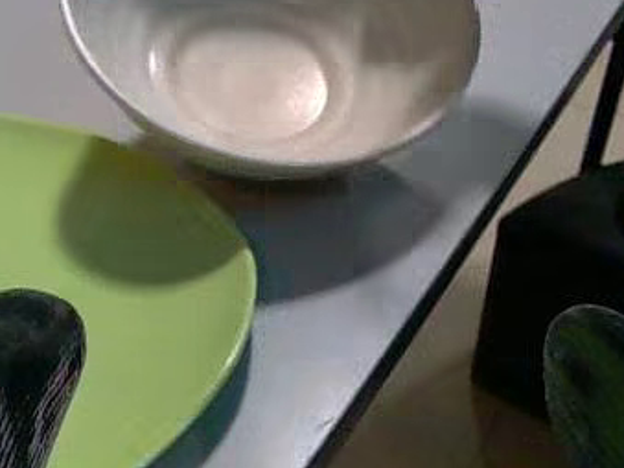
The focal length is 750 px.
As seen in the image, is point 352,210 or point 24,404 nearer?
point 24,404

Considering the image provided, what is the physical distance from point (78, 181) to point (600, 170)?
722 millimetres

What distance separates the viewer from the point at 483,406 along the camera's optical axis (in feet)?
3.214

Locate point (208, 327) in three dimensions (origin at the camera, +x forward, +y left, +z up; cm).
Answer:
(23.5, 3.3, -2.9)

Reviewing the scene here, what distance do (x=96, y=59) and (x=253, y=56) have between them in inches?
3.10

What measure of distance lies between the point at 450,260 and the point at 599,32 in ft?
0.537

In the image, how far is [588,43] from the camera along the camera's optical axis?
0.363 metres

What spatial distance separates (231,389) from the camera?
228mm

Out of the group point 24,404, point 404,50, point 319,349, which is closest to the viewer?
point 24,404

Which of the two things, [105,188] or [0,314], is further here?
[105,188]

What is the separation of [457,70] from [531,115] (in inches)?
2.01

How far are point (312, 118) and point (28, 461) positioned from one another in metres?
0.253

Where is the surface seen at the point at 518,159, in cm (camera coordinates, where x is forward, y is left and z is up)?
(31.1, -8.2, 2.9)

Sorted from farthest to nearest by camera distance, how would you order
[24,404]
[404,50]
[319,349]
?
[404,50]
[319,349]
[24,404]

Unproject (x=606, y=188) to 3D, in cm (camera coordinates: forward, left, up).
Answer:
(85.3, -31.8, 4.8)

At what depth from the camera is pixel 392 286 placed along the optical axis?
0.264 meters

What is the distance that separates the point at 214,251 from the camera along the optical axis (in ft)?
0.852

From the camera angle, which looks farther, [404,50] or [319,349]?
[404,50]

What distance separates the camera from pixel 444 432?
0.953 m

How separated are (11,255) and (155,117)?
0.244ft

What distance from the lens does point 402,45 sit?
32.0cm

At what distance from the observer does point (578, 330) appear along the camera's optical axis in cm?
9.3

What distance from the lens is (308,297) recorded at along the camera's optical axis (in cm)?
26.0
